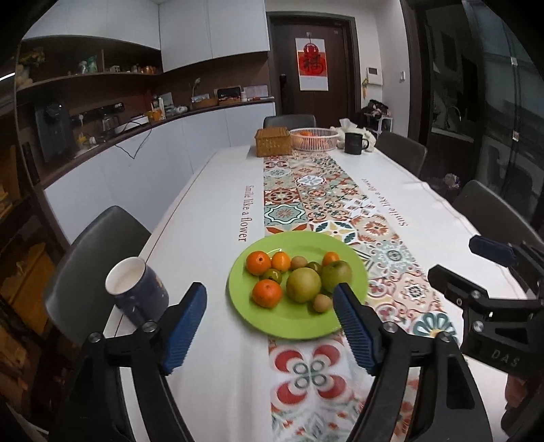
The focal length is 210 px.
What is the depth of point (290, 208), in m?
0.522
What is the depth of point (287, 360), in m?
0.230
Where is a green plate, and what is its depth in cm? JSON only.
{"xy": [291, 320], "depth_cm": 26.8}
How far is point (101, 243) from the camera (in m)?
0.374
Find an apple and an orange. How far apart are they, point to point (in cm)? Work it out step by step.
Apple: pixel (335, 273), depth ≈ 28.1 cm
Orange: pixel (267, 293), depth ≈ 27.7 cm
Offset across the image ≈ 9.9 cm
Depth offset = 28.1 − 27.7 = 0.4 cm
Total distance = √(offset across the image² + depth offset²) = √(9.9² + 0.4²) = 9.9 cm
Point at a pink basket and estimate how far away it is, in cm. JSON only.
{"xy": [322, 140], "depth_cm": 87.9}
